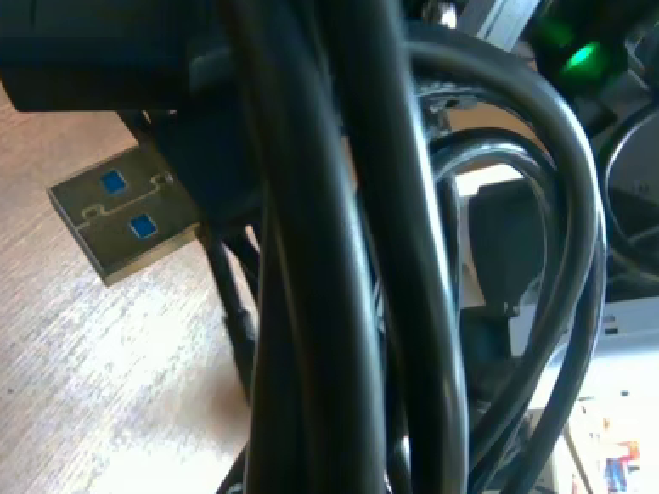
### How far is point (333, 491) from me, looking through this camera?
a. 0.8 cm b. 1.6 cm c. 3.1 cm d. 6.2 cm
d.

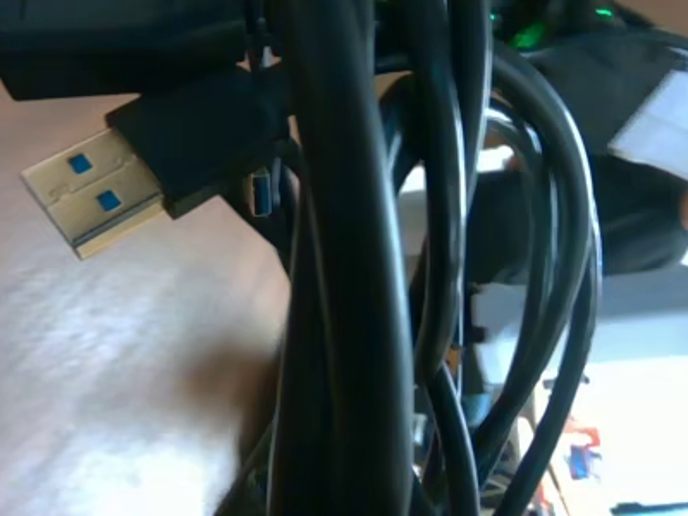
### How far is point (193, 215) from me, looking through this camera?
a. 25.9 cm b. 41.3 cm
b.

